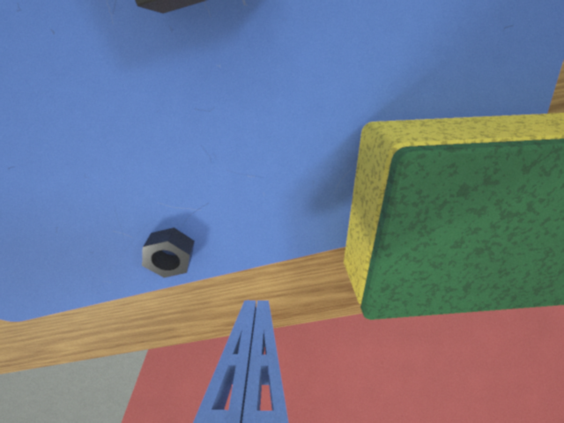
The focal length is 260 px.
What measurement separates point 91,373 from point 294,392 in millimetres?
1831

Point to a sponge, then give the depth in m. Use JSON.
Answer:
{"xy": [457, 216], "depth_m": 0.082}

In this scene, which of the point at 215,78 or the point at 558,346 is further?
the point at 558,346

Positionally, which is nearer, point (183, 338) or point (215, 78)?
point (215, 78)

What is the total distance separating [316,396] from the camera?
41.7 cm

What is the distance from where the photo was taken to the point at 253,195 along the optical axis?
112 millimetres

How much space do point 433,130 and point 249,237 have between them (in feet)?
0.276

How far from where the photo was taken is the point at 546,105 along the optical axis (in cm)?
9.9

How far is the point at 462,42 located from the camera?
8.6 cm

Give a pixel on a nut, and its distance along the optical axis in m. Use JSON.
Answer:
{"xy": [164, 259], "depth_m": 0.122}

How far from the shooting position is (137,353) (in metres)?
1.541

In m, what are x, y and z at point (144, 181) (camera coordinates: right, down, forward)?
(-0.055, -0.012, 0.105)

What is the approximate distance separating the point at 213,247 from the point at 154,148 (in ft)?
0.168

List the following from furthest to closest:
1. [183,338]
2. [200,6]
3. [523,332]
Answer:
[523,332] > [183,338] > [200,6]

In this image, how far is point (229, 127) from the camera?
3.77 inches

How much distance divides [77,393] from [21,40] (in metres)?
2.447

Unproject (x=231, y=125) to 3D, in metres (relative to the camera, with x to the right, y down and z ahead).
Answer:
(-0.018, -0.031, 0.096)

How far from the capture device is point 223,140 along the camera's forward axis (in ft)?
0.322

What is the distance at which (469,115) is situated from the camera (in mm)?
99
